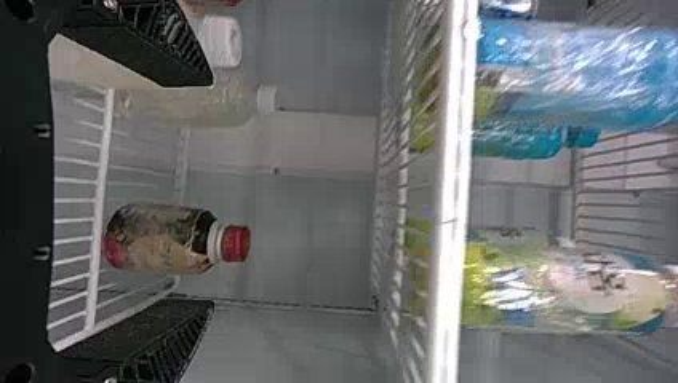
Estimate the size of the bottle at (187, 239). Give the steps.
Physical size ≈ 13.1 cm
Endpoints: (104, 239), (248, 239)
Size in the image = 248 − 104 = 144 px
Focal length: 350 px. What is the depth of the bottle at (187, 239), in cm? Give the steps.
Depth = focal length × physical size / size in the image = 350 × 13.1 / 144 = 31.8 cm
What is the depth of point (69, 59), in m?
0.208
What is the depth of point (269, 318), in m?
0.425
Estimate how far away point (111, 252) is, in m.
0.321
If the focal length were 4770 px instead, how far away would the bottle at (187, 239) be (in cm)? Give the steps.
Depth = focal length × physical size / size in the image = 4770 × 13.1 / 144 = 433.9 cm
